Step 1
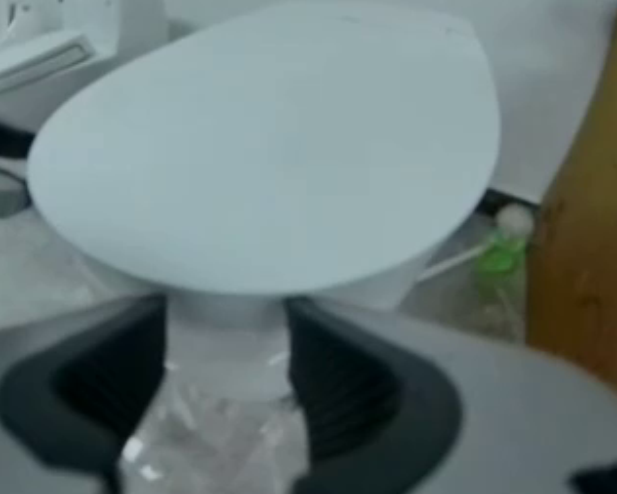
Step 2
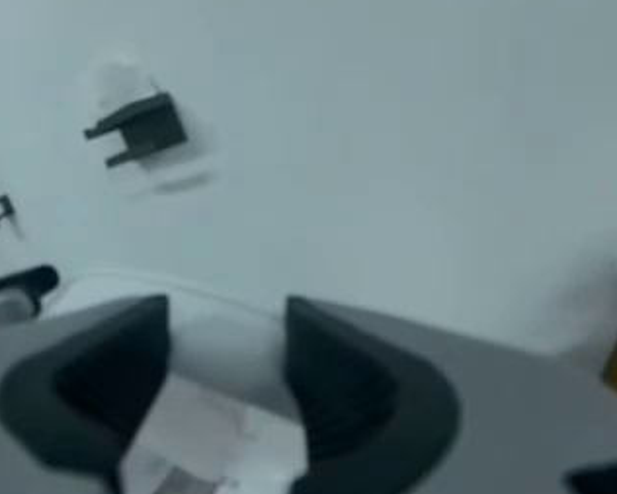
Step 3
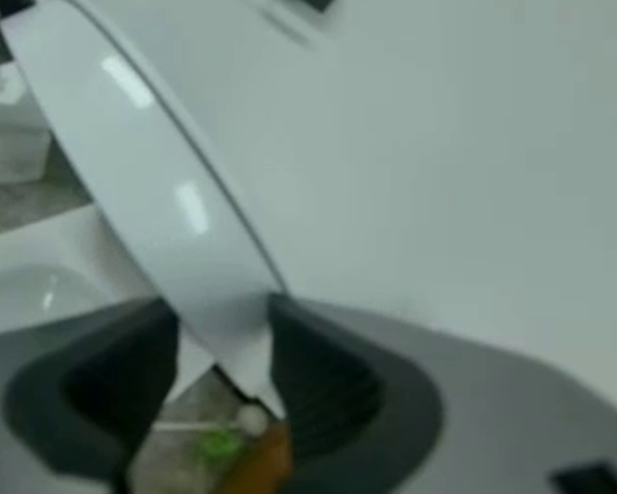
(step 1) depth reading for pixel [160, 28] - 64.1 cm.
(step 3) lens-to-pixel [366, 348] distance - 8.1 cm.
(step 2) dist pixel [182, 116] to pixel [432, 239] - 46.9 cm.
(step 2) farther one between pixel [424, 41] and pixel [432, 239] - Pixel [432, 239].
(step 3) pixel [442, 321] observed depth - 73.0 cm.
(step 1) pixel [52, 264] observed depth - 57.6 cm.
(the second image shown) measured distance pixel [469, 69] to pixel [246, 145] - 34.4 cm.
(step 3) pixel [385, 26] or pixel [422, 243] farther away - Pixel [422, 243].
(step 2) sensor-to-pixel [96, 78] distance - 35.7 cm.
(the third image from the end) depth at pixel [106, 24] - 53.6 cm.
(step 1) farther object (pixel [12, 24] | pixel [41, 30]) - Pixel [41, 30].
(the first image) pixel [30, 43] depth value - 46.2 cm.
